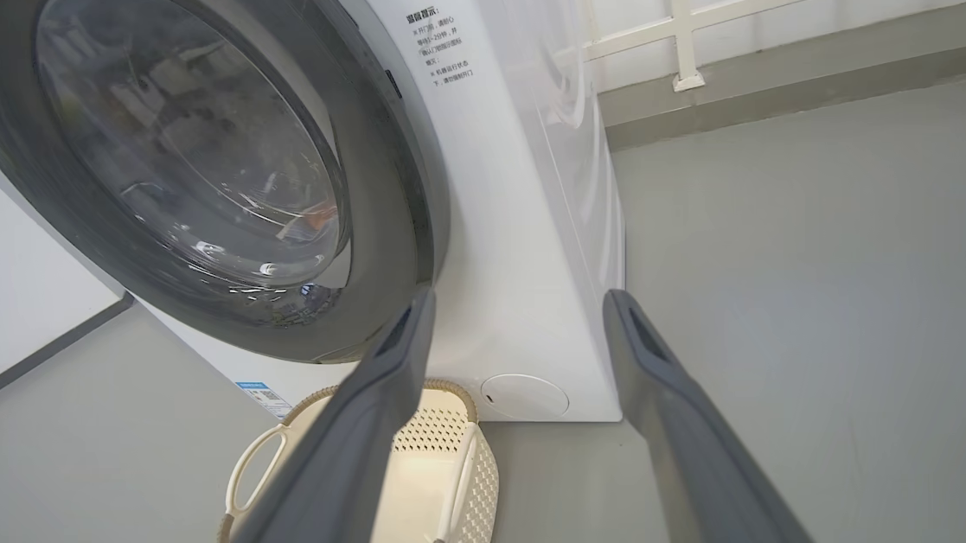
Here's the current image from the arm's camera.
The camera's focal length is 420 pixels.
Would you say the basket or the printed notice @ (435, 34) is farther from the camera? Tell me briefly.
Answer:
I think the basket.
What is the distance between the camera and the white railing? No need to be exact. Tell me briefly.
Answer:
The depth is 36 inches.
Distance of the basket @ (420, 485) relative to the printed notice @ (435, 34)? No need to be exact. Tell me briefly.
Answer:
My estimate is 21 inches.
